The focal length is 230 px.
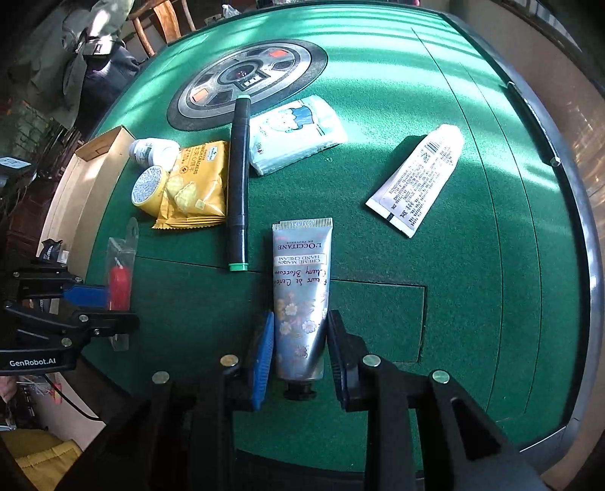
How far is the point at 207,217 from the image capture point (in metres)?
0.147

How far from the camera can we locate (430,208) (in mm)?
133

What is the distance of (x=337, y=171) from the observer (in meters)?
0.152

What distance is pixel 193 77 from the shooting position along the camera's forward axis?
24.3 centimetres

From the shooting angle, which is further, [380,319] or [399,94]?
[399,94]

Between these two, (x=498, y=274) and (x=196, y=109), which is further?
(x=196, y=109)

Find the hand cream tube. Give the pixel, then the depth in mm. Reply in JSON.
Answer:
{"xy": [301, 298], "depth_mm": 111}

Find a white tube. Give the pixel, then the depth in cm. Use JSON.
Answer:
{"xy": [420, 178], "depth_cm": 13.0}

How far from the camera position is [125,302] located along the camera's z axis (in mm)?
151

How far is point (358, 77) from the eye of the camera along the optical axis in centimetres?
17.8

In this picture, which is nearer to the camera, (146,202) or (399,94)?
(146,202)

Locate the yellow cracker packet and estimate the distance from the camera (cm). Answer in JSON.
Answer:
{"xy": [197, 185], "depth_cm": 14.4}

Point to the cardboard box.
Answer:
(95, 166)

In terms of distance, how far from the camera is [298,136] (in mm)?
147

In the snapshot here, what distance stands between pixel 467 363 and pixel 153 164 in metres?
0.276

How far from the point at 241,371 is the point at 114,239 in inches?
8.21

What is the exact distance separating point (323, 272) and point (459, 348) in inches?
3.80

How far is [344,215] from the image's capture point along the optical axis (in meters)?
0.143

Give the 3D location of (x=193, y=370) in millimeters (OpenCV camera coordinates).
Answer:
(-75, 79, 136)

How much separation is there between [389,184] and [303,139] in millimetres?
65

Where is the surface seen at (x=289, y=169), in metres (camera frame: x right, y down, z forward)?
(-0.009, -0.063, 0.160)

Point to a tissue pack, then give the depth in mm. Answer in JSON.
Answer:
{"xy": [299, 134], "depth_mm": 146}

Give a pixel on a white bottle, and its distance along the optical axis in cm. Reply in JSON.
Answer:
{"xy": [153, 150], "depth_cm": 15.7}
